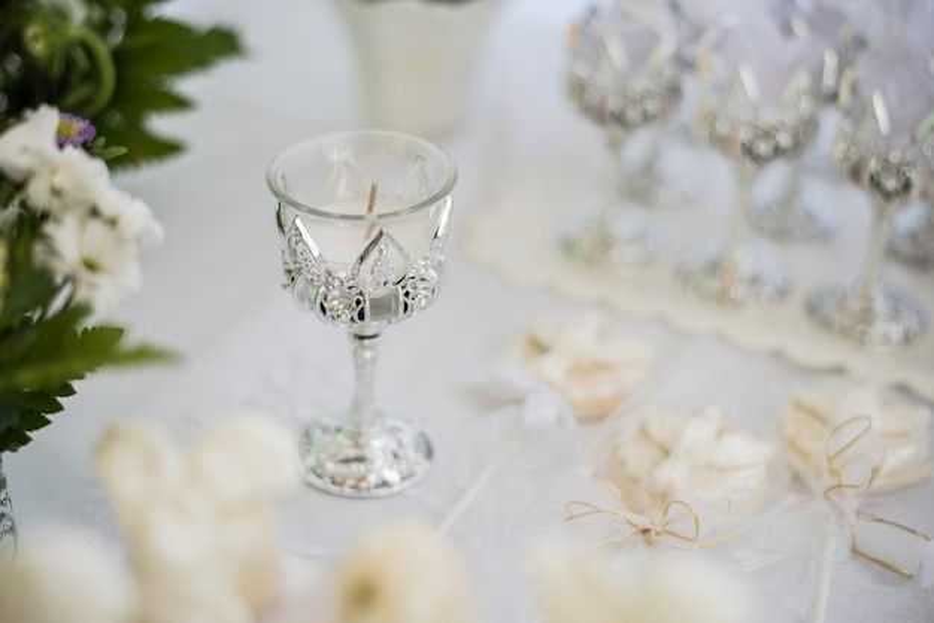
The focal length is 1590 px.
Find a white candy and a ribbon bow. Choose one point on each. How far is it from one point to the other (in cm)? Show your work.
White candy: at (687, 461), depth ≈ 53.5 cm
Ribbon bow: at (652, 528), depth ≈ 51.5 cm
Gap in the image plane ≈ 2.4 cm
Depth gap = 53.5 − 51.5 = 2.0 cm
Total distance = √(gap in the image plane² + depth gap²) = √(2.4² + 2.0²) = 3.1 cm
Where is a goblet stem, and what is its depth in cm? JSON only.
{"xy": [870, 298], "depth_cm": 65.1}
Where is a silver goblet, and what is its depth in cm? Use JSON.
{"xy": [363, 283], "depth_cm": 50.8}
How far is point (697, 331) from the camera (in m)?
0.655
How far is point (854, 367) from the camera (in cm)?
62.9
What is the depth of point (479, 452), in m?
0.568
